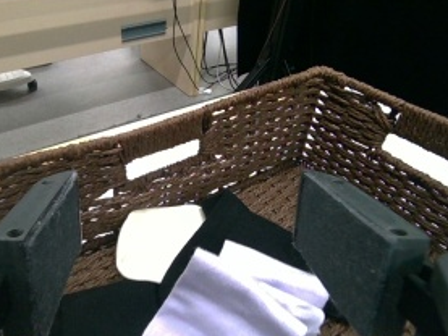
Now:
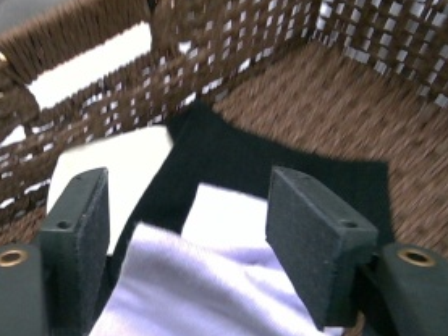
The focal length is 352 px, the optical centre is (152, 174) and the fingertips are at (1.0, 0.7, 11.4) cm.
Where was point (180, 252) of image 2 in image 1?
[221, 271]
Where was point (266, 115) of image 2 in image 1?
[266, 208]
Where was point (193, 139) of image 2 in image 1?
[222, 213]
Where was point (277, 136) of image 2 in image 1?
[274, 222]
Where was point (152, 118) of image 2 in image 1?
[188, 200]
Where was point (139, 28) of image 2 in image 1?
[194, 141]
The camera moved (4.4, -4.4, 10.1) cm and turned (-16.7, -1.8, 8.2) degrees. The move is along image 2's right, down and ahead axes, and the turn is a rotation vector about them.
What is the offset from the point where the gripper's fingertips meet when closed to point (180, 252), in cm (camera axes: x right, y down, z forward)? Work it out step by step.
In image 1: (221, 271)
Lens distortion: small
Corrected for the turn = (221, 271) rotated by (16.7, 1.8, -8.2) degrees = (236, 155)
Disparity in y = 155 - 252 = -97 px
Pixels from centre = 155 - 174 = -19 px
Depth = (focal length * move down - pixels from centre * move ahead) / disparity = (352 * (-4.4) - (-19) * 10.1) / (-97) = (-1548.8 - (-191.9)) / (-97) = -1356.9 / (-97) = 14.0 cm
Right of the camera = (x - centre x) * depth / focal length = (180 - 152) * 14.0 / 352 = 1.1 cm
Down from the camera = (y - centre y) * depth / focal length = (252 - 174) * 14.0 / 352 = 3.1 cm
Offset = (right, down, depth) - fingertips = (1.1, 3.1, 14.0) - (1.0, 0.7, 11.4) = (0.1, 2.4, 2.6) cm
Between the fingers? no
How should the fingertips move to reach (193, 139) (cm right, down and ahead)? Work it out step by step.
In image 1: (222, 213)
Lens distortion: small
Corrected for the turn = (222, 213) rotated by (16.7, 1.8, -8.2) degrees = (232, 98)
Disparity in y = 98 - 139 = -41 px
Pixels from centre = 98 - 174 = -76 px
Depth = (focal length * move down - pixels from centre * move ahead) / disparity = (352 * (-4.4) - (-76) * 10.1) / (-41) = (-1548.8 - (-767.6)) / (-41) = -781.2 / (-41) = 19.1 cm
Right of the camera = (x - centre x) * depth / focal length = (193 - 152) * 19.1 / 352 = 2.2 cm
Down from the camera = (y - centre y) * depth / focal length = (139 - 174) * 19.1 / 352 = -1.9 cm
Offset = (right, down, depth) - fingertips = (2.2, -1.9, 19.1) - (1.0, 0.7, 11.4) = (1.2, -2.6, 7.7) cm
Between the fingers? no
